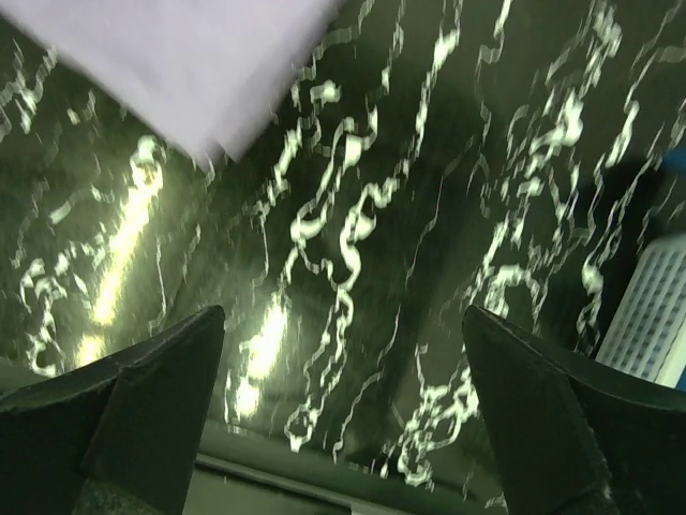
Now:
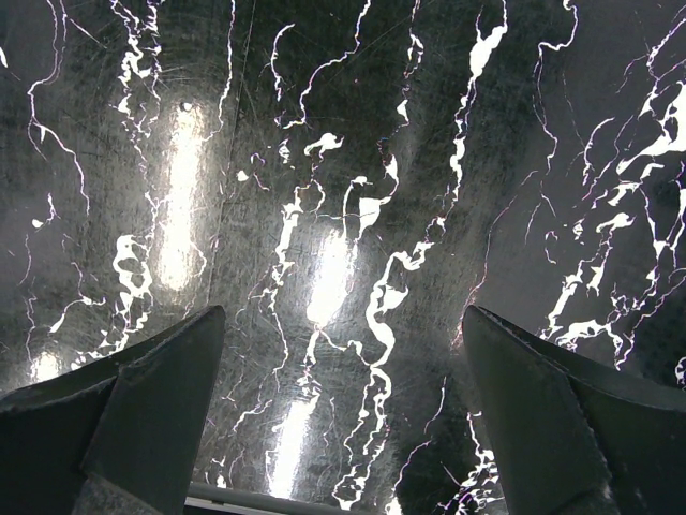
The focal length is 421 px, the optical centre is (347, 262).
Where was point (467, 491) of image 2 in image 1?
[411, 434]
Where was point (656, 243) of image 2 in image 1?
[558, 210]
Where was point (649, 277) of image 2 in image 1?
[553, 239]
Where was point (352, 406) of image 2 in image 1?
[316, 329]
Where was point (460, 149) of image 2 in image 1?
[423, 115]
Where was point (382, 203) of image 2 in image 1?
[363, 149]
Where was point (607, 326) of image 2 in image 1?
[526, 274]
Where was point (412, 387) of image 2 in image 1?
[370, 316]
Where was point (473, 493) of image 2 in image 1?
[416, 435]
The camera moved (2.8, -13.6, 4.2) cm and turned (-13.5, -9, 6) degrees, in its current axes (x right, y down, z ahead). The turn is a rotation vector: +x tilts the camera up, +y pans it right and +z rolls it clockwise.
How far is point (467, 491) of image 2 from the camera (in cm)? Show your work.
Same point in image 1: (411, 434)
Lens distortion: small
Without the rotation = (411, 434) rotated by (13.5, 9, -6) degrees = (487, 320)
Shift in y = 320 − 491 = -171 px
Pixels from centre = 320 − 262 = 58 px
Depth = (focal length × move down − pixels from centre × move ahead) / shift = (421 × (-13.6) − 58 × 4.2) / (-171) = (-5725.6 − 243.6) / (-171) = -5969.2 / (-171) = 34.9 cm
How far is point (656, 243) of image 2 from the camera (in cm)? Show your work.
Same point in image 1: (558, 210)
Lens distortion: small
Without the rotation = (558, 210) rotated by (13.5, 9, -6) degrees = (654, 63)
Shift in y = 63 − 243 = -180 px
Pixels from centre = 63 − 262 = -199 px
Depth = (focal length × move down − pixels from centre × move ahead) / shift = (421 × (-13.6) − (-199) × 4.2) / (-180) = (-5725.6 − (-835.8)) / (-180) = -4889.8 / (-180) = 27.2 cm
